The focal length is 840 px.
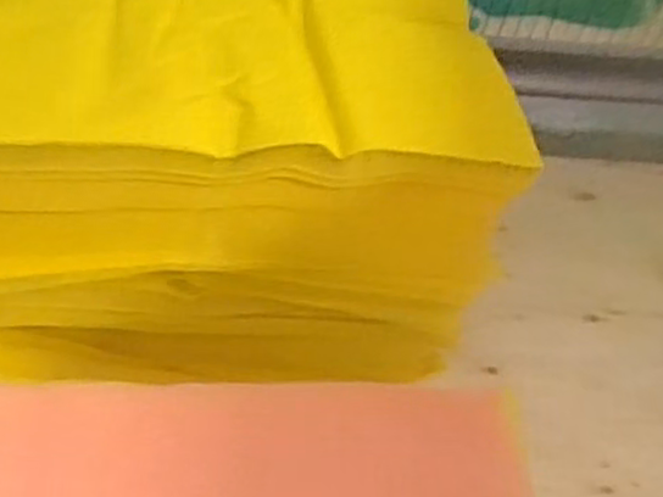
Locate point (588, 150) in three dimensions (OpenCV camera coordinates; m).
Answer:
(0.273, -0.108, 0.970)

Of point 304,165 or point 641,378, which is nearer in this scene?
point 304,165

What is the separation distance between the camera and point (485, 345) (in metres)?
0.65

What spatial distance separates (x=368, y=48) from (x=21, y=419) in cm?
28.7

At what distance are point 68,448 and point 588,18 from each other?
0.58 m

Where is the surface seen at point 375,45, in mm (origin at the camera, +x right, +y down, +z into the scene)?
(25, -120, 505)

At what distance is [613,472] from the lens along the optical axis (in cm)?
58.3

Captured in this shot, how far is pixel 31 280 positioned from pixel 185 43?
166 mm

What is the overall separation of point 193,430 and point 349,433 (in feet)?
0.26

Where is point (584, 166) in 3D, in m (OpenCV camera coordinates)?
(0.237, -0.080, 0.855)

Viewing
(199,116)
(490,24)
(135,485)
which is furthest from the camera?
(490,24)

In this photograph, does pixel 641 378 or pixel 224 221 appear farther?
pixel 641 378

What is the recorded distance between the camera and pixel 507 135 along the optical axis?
0.47m

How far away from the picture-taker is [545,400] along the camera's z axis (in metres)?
0.62

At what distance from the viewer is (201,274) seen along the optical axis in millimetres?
500

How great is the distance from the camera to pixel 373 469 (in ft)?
1.37

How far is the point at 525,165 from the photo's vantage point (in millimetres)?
472

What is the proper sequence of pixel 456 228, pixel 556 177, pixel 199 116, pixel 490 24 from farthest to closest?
pixel 556 177 → pixel 490 24 → pixel 456 228 → pixel 199 116

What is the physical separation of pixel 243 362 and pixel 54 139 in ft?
0.69

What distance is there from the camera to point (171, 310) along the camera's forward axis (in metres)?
0.52

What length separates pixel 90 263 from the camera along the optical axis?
0.48 metres

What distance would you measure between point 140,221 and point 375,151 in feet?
0.44
